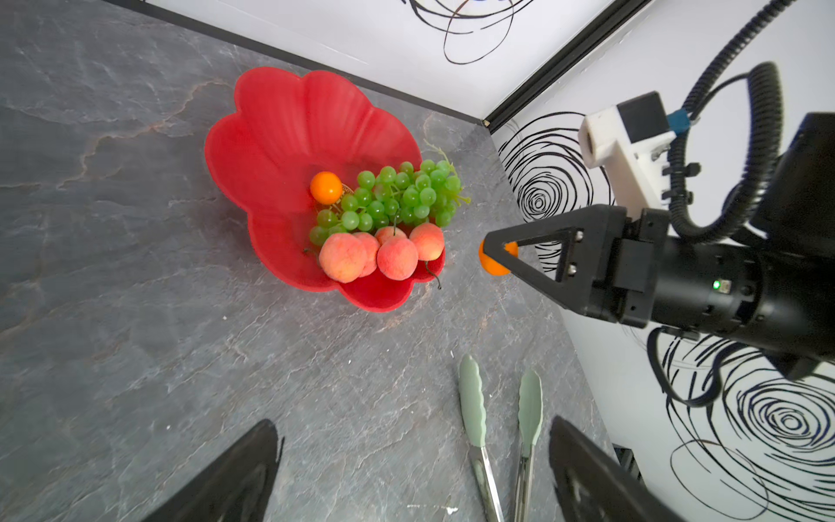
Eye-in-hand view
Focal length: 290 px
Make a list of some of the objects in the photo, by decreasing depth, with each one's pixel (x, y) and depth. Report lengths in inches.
green tongs: [473, 410], 13.3 in
green grape bunch: [406, 195], 12.6 in
peach: [428, 238], 12.5 in
red bowl: [286, 128], 12.0 in
peach: [371, 245], 11.7 in
peach: [397, 257], 11.3 in
peach: [342, 257], 9.9 in

